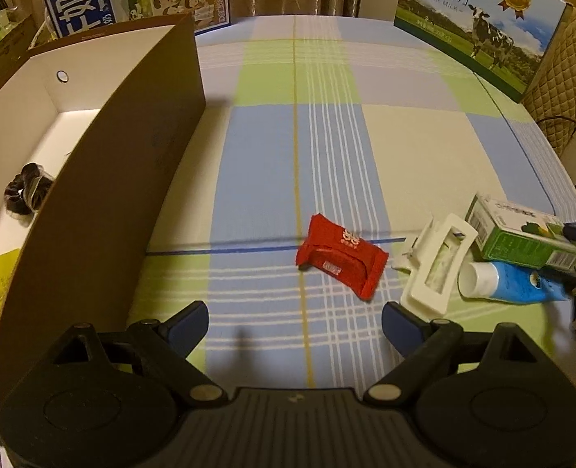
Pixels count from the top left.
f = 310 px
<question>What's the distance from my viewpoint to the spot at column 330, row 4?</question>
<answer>1021 mm</answer>
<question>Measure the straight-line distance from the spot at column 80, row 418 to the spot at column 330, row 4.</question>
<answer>1427 mm</answer>
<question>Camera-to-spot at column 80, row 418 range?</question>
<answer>44 mm</answer>
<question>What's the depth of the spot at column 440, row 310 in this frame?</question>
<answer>179 mm</answer>
